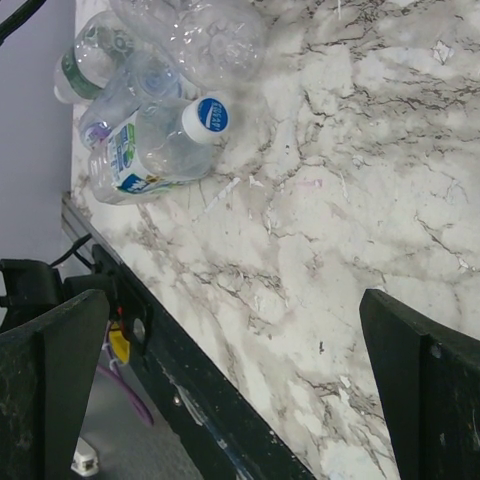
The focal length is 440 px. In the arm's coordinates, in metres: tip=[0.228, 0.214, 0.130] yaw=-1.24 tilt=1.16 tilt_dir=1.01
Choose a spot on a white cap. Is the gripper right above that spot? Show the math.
White cap: at (205, 119)
Going straight down, the gripper lands at: (427, 267)
Error right in the image ≈ -0.144 m
Error up in the image ≈ 0.091 m
Image right, in the arm's axes = (cos(yaw), sin(yaw)) = (cos(-1.24), sin(-1.24)) = (0.325, -0.946)
Image up, in the arm's axes = (-sin(yaw), cos(yaw)) = (0.946, 0.325)
Move = error right · image right + error up · image up = -0.144 · (0.325, -0.946) + 0.091 · (0.946, 0.325) = (0.039, 0.166) m
Target = tip + move = (0.228, 0.214) + (0.039, 0.166) = (0.267, 0.380) m
Distance to move = √(0.039² + 0.166²) = 0.171 m
Lined up (within 0.02 m)? 0.171 ≥ 0.02, so no
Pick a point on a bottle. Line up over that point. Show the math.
Bottle: at (105, 45)
Going straight down, the gripper lands at: (427, 267)
Error right in the image ≈ -0.311 m
Error up in the image ≈ 0.188 m
Image right, in the arm's axes = (cos(yaw), sin(yaw)) = (cos(-1.24), sin(-1.24)) = (0.325, -0.946)
Image up, in the arm's axes = (-sin(yaw), cos(yaw)) = (0.946, 0.325)
Move = error right · image right + error up · image up = -0.311 · (0.325, -0.946) + 0.188 · (0.946, 0.325) = (0.077, 0.355) m
Target = tip + move = (0.228, 0.214) + (0.077, 0.355) = (0.305, 0.569) m
Distance to move = √(0.077² + 0.355²) = 0.363 m
Lined up before moving (within 0.02 m)? 0.363 ≥ 0.02, so no
